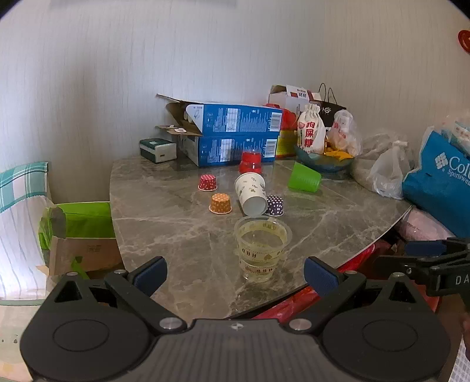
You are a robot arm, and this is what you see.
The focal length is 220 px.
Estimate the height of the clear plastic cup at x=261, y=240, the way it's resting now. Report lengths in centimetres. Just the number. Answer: 7
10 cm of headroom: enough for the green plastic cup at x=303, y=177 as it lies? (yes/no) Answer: Yes.
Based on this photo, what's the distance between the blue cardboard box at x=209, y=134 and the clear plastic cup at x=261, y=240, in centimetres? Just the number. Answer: 45
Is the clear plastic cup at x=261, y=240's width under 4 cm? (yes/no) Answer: No.
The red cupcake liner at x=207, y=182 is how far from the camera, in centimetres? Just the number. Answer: 54
